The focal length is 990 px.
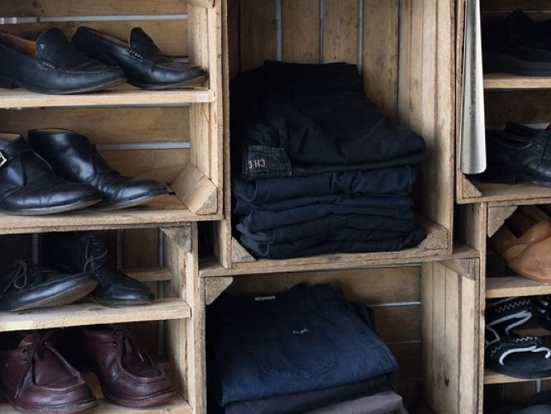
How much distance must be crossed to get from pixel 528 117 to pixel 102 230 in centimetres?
123

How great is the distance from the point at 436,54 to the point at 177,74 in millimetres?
636

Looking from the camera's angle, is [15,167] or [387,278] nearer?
[15,167]

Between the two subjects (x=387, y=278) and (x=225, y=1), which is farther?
(x=387, y=278)

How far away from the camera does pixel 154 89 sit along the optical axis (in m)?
2.25

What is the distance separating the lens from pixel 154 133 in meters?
2.59

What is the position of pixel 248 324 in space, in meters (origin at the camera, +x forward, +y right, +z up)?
(2.53, -0.07, -0.30)

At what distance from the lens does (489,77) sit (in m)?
2.38

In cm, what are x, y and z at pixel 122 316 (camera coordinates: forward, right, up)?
(227, -35, -25)

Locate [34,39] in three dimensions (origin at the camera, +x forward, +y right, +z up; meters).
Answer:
(2.45, -0.59, 0.41)

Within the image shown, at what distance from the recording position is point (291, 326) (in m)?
2.53

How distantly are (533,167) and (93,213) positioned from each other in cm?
108

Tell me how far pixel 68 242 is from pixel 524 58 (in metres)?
1.20

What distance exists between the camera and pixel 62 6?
248 centimetres

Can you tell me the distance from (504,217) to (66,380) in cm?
112

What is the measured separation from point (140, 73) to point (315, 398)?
87cm

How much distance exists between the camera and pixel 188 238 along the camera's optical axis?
2.28 meters

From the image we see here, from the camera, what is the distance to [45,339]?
2347 millimetres

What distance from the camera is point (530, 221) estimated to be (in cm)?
265

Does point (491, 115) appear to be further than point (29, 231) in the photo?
Yes

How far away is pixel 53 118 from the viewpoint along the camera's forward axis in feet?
8.31
